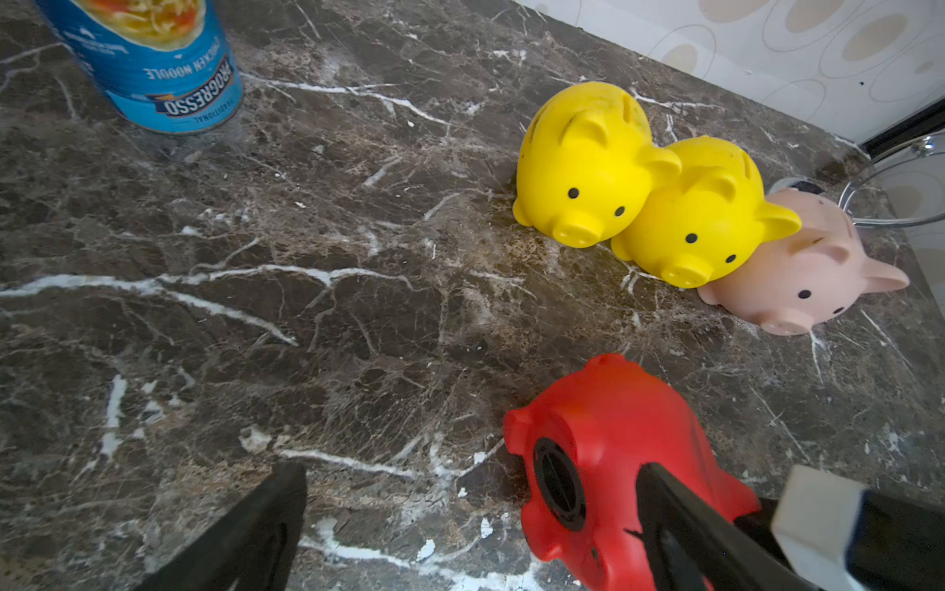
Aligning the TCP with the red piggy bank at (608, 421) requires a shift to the right.
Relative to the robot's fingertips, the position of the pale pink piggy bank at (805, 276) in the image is higher.
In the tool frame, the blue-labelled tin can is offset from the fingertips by 18cm left, 12cm up and 16cm forward.
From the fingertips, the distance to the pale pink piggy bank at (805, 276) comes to 31cm.
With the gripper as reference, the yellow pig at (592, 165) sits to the right.
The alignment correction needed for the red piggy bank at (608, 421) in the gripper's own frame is 7cm right and 4cm down.
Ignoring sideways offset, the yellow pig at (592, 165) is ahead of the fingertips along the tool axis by 17cm.
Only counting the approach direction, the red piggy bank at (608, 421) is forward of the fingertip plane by 5cm.
